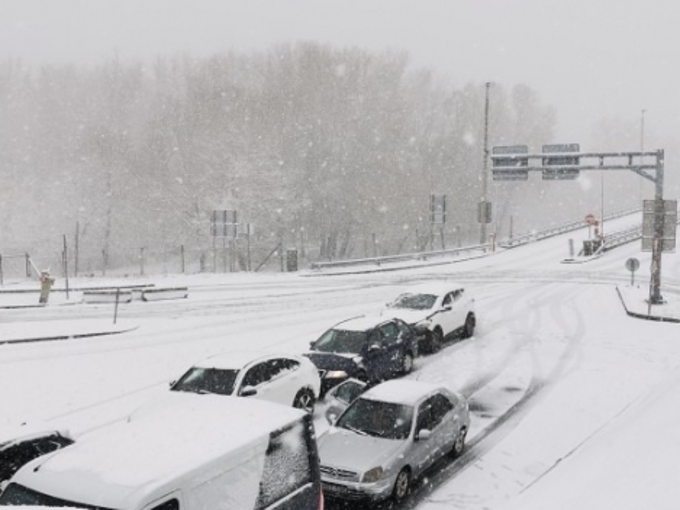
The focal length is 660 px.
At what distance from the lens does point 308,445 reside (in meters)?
6.72

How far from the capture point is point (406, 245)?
71975 mm

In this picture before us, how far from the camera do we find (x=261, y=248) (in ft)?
196

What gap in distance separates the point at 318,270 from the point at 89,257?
32.4 metres

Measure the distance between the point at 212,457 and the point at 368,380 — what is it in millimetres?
10093

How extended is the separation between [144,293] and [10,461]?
66.6 feet

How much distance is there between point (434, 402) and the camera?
38.1 ft

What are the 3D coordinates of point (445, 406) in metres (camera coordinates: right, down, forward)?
(1.90, 2.72, 11.84)

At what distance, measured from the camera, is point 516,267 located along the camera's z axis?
3880 centimetres

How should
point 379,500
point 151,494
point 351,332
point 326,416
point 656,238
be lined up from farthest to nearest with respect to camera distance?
point 656,238 → point 351,332 → point 326,416 → point 379,500 → point 151,494

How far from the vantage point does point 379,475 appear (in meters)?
9.69

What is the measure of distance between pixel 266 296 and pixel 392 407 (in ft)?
64.4

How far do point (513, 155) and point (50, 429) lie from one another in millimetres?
28239

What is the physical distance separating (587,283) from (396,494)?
25604 mm

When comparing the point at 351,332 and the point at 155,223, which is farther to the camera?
the point at 155,223

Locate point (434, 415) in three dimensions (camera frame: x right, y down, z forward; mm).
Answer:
(1634, 2778, 11431)

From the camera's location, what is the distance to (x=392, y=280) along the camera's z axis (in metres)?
35.7

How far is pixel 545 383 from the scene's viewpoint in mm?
16395

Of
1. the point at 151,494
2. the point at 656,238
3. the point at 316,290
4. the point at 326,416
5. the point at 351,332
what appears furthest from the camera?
the point at 316,290

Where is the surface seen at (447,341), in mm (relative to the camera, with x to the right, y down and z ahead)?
(3450, 2775, 21200)

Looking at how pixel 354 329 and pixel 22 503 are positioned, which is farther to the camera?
pixel 354 329

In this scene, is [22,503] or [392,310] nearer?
[22,503]

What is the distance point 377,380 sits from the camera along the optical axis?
15.7m
